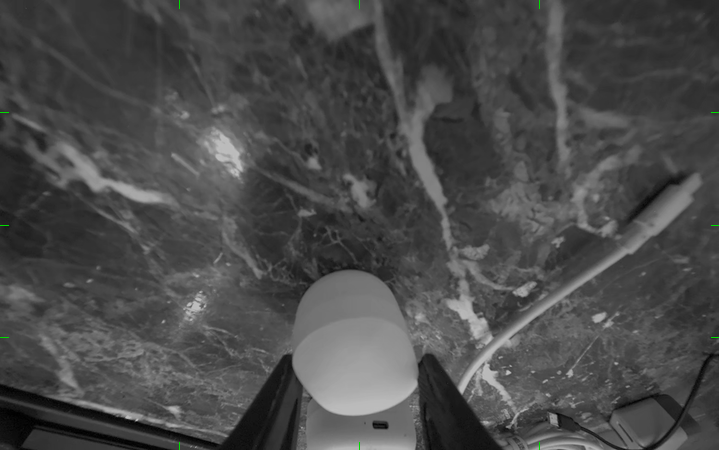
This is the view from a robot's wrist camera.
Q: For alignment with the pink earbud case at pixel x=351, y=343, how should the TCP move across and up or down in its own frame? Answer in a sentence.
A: The sideways and vertical offset from the gripper's axis to the pink earbud case at pixel x=351, y=343 is 0.1 inches to the left and 0.9 inches up.
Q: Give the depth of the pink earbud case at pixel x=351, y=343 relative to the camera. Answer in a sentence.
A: Judging by eye, the pink earbud case at pixel x=351, y=343 is 3.0 inches from the camera.
